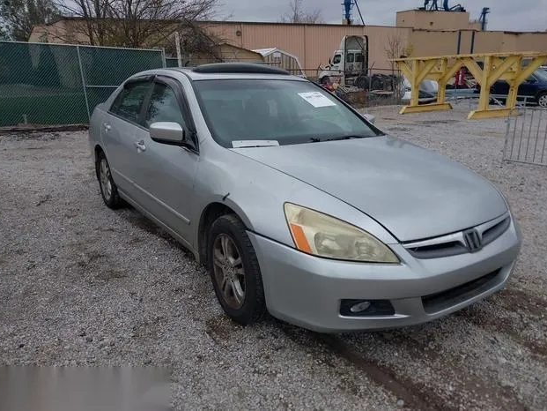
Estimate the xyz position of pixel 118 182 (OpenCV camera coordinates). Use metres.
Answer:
(-1.61, -0.24, 4.63)

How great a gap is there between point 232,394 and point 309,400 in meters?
0.38

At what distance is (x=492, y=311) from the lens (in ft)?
9.77

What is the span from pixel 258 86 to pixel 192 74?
1.81ft

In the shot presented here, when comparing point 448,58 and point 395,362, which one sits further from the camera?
point 448,58

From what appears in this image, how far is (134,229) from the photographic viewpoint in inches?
178

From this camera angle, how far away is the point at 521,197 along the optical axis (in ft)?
18.5

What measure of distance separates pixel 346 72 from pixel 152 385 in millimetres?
27154

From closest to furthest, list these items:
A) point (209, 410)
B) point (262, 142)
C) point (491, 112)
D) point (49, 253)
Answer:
point (209, 410) → point (262, 142) → point (49, 253) → point (491, 112)

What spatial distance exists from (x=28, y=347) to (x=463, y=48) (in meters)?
50.3

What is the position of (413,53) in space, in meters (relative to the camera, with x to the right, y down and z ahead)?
(13.03, -14.14, 41.65)

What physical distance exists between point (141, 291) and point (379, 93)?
1990 centimetres

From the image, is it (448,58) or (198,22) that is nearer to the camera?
(448,58)

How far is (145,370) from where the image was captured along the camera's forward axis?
2.42 m

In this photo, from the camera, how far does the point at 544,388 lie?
89.7 inches

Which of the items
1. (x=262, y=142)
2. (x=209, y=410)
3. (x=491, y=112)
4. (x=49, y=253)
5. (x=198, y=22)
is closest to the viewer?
(x=209, y=410)

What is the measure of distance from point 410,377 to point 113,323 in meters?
1.84

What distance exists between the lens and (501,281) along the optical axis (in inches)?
104

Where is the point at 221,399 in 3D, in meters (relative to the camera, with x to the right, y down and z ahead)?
(-0.26, 0.96, 2.21)

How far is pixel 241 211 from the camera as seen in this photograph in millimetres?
2561

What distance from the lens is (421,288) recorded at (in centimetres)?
220

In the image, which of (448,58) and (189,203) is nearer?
(189,203)

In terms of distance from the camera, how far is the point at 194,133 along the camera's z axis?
10.4ft
